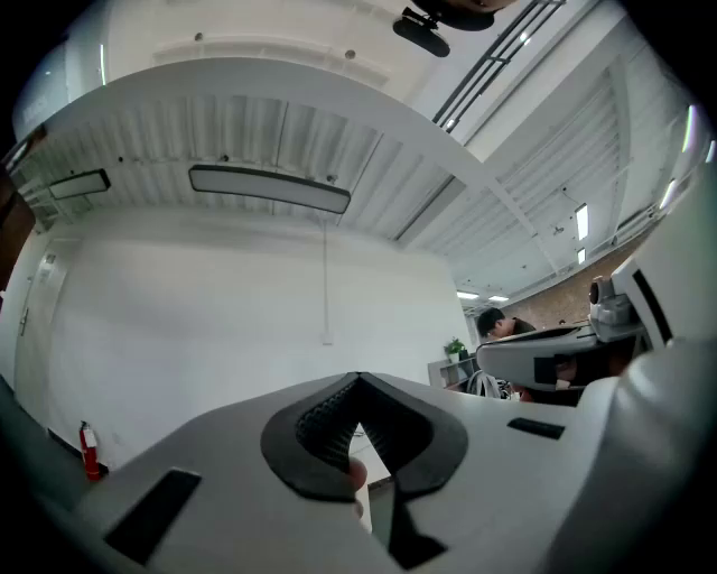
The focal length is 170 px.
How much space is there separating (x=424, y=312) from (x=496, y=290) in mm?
4807

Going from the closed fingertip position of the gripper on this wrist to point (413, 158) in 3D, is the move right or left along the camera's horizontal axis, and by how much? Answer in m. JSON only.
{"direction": "right", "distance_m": 0.465}

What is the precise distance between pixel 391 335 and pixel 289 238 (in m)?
1.38

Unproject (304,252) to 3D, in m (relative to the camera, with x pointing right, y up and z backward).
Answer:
(-0.524, 0.342, -1.567)

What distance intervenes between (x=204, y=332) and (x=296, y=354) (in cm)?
69.4

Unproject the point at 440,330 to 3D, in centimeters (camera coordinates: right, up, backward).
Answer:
(99.7, -50.9, -189.6)

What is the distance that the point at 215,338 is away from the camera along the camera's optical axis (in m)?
0.95

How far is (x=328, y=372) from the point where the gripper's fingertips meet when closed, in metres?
1.26

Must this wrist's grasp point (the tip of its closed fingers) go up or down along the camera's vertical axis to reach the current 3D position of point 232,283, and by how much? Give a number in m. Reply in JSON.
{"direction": "up", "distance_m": 0.094}

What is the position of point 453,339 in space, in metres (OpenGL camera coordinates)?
(1.198, -0.646, -1.929)

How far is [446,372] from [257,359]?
5.866ft

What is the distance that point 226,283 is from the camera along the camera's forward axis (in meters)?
1.14

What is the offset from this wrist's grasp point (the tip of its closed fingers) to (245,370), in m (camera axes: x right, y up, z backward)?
(-0.777, -0.510, -0.853)

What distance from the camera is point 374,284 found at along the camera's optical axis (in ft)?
5.78

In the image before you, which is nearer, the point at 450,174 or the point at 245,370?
the point at 245,370

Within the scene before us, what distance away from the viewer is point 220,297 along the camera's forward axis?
107.7cm

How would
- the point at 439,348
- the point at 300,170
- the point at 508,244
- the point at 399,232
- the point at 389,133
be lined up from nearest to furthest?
1. the point at 389,133
2. the point at 300,170
3. the point at 439,348
4. the point at 399,232
5. the point at 508,244

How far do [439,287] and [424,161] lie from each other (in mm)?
1604

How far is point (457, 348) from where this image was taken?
171.1 centimetres

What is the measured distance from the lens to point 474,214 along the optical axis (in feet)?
5.91

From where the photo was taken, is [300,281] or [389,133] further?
[300,281]

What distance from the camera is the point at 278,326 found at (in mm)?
1190

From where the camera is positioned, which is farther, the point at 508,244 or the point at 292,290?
the point at 508,244

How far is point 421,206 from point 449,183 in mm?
390

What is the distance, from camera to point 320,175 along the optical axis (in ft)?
4.25

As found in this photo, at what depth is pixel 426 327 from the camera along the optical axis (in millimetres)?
1810

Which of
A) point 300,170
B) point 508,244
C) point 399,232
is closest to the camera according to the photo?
point 300,170
